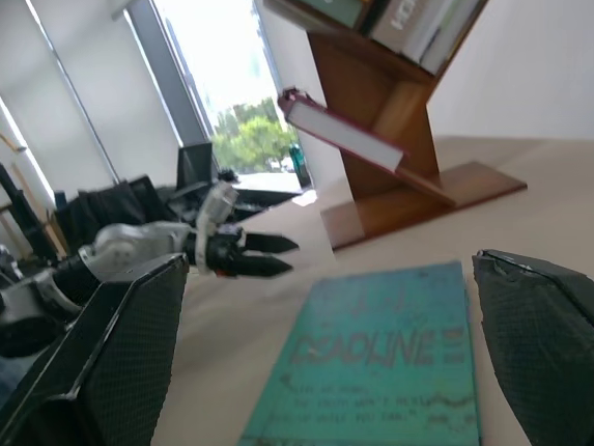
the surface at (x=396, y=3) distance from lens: 18.0 inches
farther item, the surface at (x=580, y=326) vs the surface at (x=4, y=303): The surface at (x=4, y=303)
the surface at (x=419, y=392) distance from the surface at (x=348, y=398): 2.0 inches
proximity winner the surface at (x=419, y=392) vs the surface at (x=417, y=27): The surface at (x=419, y=392)
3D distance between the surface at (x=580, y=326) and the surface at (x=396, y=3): 18.8 inches
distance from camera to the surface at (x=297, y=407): 12.0 inches
